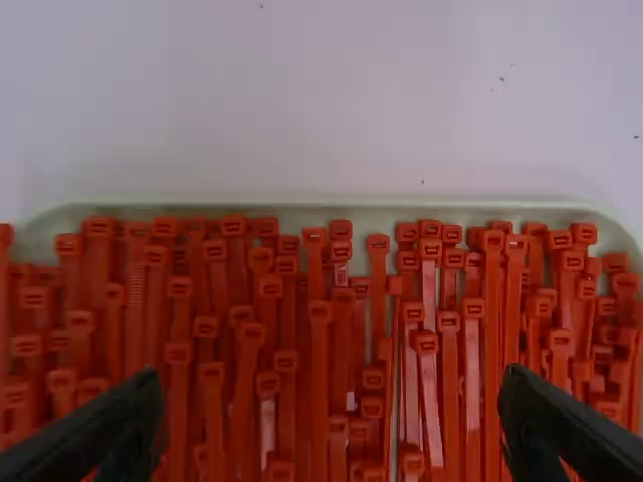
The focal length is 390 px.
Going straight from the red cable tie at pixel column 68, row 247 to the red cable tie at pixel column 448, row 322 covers 15.3 centimeters.
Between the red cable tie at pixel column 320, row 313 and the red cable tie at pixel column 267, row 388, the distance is 3.6 centimeters.
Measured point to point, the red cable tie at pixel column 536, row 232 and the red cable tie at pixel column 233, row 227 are 13.0 centimeters apart.
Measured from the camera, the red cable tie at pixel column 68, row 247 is 14.9 centimeters away.
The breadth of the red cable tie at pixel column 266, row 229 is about 1.1 centimeters.
